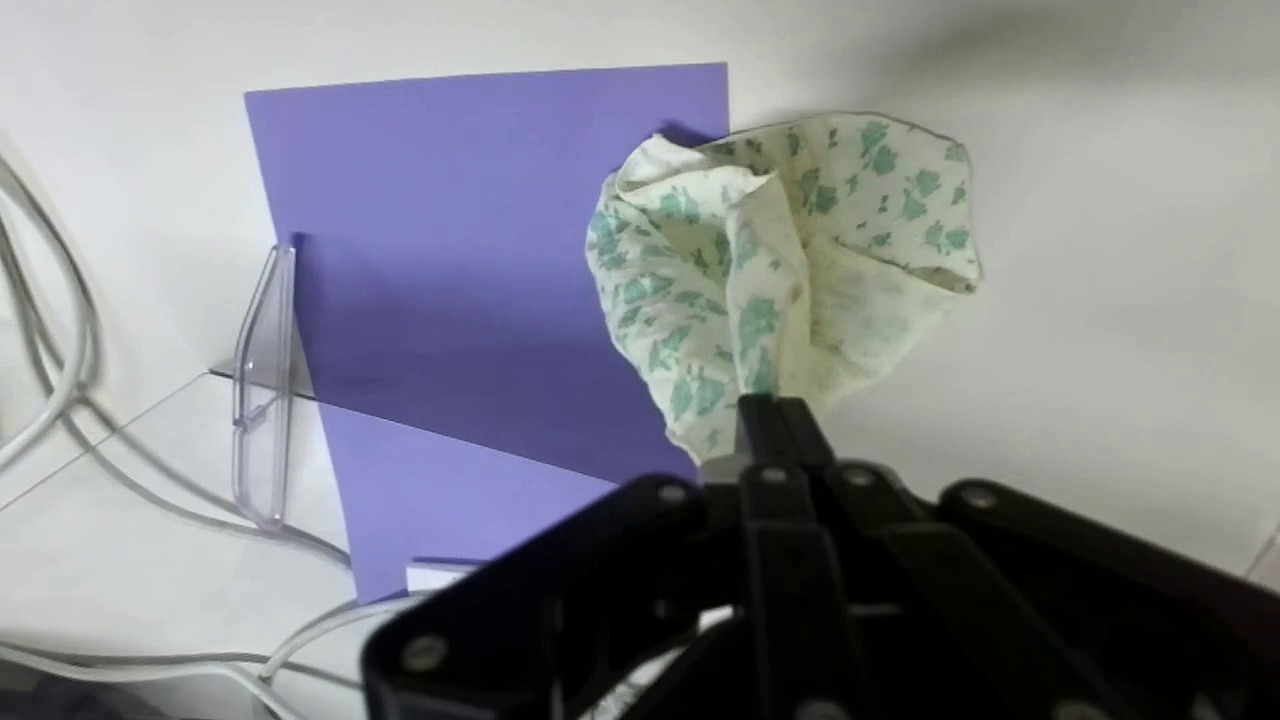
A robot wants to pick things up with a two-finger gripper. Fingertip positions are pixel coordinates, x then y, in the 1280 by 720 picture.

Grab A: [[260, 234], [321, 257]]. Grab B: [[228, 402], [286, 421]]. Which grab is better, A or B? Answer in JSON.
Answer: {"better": "B", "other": "off_balance"}

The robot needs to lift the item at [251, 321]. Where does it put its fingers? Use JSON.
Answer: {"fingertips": [[210, 386], [291, 409]]}

